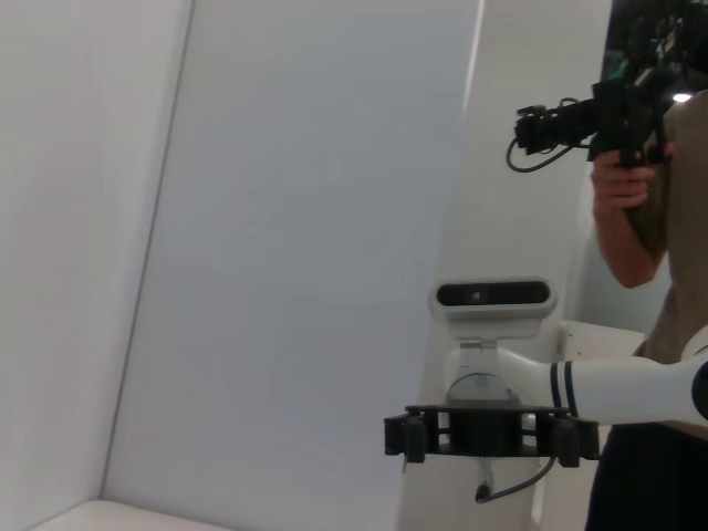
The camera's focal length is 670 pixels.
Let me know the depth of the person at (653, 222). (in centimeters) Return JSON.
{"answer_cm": 96.0}
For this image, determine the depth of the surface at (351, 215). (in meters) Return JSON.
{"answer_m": 0.848}
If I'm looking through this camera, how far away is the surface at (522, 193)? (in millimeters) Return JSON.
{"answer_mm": 1652}
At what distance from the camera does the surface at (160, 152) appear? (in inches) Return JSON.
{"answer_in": 35.1}
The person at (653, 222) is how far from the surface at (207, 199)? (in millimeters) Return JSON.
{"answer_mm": 620}
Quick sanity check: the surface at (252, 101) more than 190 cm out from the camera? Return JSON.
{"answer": false}
